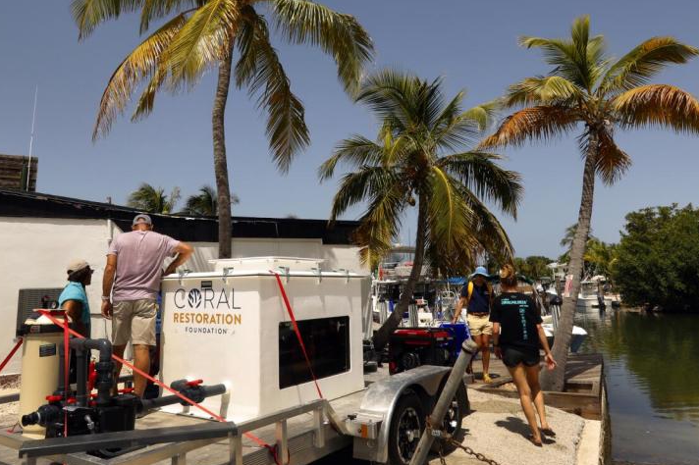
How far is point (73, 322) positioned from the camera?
5131mm

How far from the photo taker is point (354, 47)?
405 inches

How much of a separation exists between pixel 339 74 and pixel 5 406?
8.16 metres

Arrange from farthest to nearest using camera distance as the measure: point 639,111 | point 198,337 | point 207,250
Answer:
point 207,250
point 639,111
point 198,337

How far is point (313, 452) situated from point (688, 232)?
201 ft

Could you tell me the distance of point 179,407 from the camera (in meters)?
4.82

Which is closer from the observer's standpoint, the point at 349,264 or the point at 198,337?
the point at 198,337

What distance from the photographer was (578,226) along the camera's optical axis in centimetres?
1027

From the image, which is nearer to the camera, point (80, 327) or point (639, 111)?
point (80, 327)

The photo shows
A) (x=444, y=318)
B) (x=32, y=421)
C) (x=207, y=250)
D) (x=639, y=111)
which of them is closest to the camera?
(x=32, y=421)

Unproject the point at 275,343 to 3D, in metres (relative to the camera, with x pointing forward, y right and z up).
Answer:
(4.51, -0.63, -0.94)

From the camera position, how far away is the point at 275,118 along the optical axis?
11.0 metres

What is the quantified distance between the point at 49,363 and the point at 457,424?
14.1ft

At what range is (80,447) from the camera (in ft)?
9.48

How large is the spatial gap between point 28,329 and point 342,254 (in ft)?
33.6

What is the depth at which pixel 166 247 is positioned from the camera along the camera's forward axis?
508 centimetres

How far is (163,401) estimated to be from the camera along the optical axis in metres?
4.26

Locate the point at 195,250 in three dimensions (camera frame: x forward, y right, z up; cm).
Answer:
(1222, -359, -41)

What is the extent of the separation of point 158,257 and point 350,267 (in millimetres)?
9335

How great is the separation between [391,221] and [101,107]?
7.01 metres

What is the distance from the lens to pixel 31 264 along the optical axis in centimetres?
1016

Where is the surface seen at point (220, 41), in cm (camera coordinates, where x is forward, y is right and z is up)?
(849, -215, 318)

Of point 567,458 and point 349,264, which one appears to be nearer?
point 567,458
